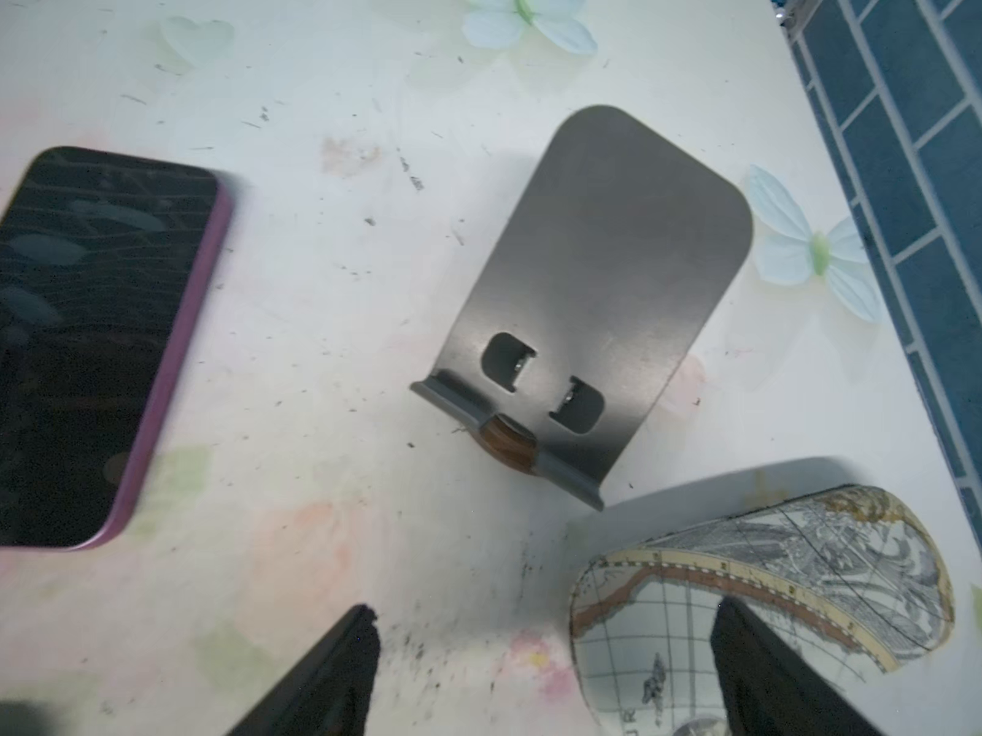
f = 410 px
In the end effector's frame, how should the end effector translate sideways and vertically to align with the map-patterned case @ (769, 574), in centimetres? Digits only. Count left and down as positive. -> (-8.5, +3.7)
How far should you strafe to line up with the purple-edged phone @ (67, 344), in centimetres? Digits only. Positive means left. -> +17.0
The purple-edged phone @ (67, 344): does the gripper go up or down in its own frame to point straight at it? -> up
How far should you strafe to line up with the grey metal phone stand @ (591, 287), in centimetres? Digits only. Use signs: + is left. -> -1.9
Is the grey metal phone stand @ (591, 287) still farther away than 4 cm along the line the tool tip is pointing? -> yes
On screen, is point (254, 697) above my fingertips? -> no
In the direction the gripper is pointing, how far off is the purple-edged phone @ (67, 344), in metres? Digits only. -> 0.082
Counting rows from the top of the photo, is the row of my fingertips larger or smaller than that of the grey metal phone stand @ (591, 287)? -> larger
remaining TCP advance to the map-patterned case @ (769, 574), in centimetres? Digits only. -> 4.2
